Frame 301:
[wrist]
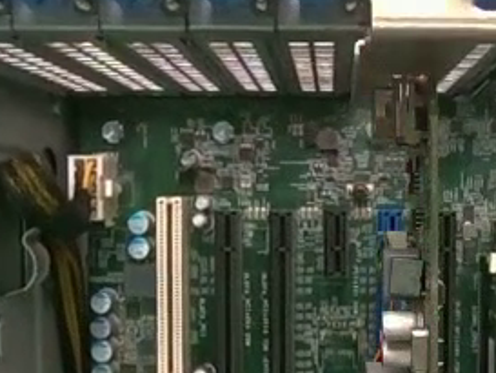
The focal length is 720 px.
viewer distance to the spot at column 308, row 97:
10.8 inches
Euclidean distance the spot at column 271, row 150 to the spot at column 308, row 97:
1.0 inches
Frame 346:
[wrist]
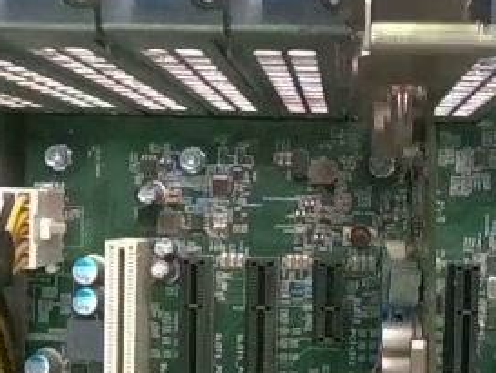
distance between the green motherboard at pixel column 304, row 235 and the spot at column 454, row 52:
4.4 inches
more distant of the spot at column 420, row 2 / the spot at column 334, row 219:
The spot at column 334, row 219
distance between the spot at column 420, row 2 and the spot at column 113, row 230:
5.6 inches
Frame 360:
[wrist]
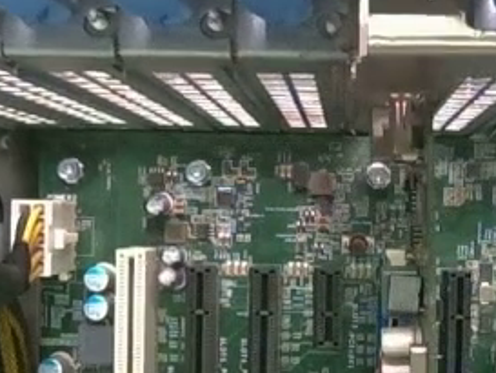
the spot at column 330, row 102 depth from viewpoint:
6.8 inches
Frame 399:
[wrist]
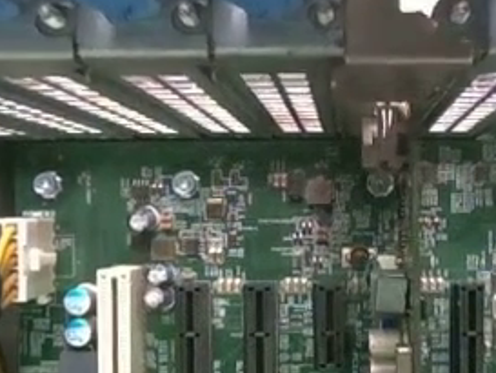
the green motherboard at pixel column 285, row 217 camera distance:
8.5 inches
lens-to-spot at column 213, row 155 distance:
8.7 inches
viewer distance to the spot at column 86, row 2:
4.2 inches
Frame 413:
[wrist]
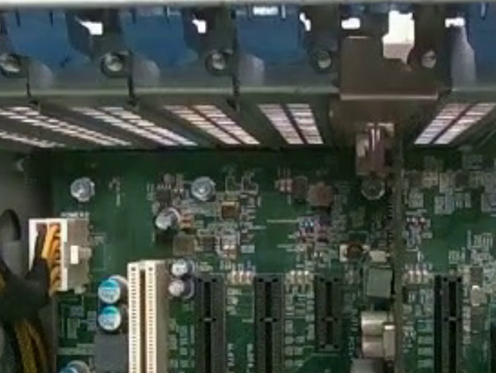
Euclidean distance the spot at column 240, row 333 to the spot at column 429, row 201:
3.1 inches
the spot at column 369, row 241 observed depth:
9.6 inches
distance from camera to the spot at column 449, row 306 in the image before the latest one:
8.1 inches
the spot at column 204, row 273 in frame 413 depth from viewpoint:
9.8 inches
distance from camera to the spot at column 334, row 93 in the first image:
10.5 inches
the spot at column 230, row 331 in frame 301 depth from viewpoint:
10.6 inches
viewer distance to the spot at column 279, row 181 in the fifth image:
9.8 inches
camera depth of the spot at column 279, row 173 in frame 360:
9.3 inches
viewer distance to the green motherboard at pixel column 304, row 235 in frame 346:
8.7 inches
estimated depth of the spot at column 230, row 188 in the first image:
10.9 inches
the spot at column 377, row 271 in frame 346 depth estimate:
8.6 inches
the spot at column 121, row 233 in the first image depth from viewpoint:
11.1 inches
